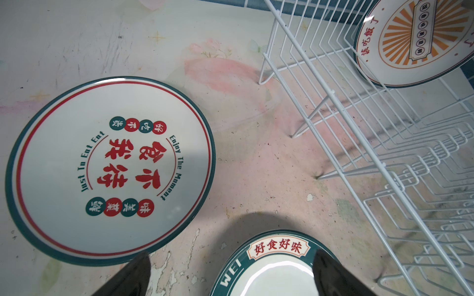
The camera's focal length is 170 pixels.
Which is the shorter reach from the fingertips, the dish rack located at (392, 136) or the red-character plate located at (91, 168)? the red-character plate
How far off is the green-rimmed plate located at (269, 267) from the fingertips in each gripper direction (cm)? right by 5.0 cm, down by 11.4 cm, forward by 6.7 cm
